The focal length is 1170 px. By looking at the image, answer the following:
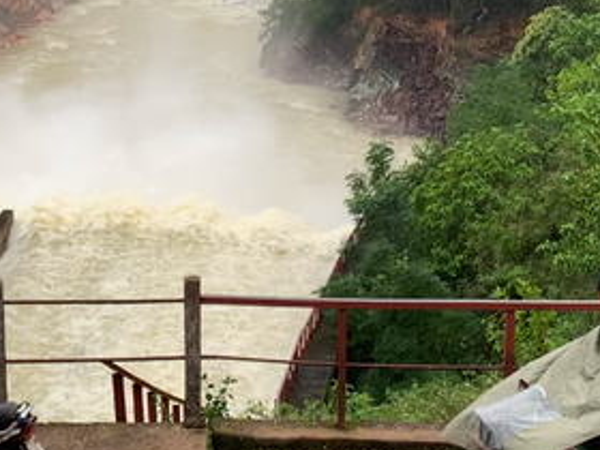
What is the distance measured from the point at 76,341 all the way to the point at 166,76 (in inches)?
1140

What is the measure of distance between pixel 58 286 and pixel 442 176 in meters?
9.00

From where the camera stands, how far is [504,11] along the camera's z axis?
41.9 metres

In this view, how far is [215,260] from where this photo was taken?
85.3ft

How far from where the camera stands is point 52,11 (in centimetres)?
6259

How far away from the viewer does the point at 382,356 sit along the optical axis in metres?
15.8

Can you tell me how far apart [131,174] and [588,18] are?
13.6 meters

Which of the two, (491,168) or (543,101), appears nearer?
(491,168)

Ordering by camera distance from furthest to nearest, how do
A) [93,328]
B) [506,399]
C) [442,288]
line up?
[93,328] > [442,288] > [506,399]

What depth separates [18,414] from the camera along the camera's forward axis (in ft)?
20.0

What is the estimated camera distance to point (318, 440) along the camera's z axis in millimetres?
7135

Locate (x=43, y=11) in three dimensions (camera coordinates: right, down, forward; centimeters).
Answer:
(-1357, -1131, 6153)

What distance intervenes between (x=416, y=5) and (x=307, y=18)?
6598 millimetres

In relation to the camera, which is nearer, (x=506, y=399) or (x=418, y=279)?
(x=506, y=399)

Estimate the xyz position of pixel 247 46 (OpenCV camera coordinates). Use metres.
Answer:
(-2.53, -8.65, 56.14)

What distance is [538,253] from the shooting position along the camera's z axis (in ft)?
56.0

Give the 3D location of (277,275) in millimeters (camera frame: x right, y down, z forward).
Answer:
(-484, 1079, 25251)

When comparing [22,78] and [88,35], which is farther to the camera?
[88,35]

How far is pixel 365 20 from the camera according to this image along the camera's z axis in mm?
48134

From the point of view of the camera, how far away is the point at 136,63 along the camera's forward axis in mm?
51395

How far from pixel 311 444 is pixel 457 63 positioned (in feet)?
118

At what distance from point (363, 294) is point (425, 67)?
88.6 ft

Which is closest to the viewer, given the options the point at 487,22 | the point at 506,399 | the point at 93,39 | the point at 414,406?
the point at 506,399
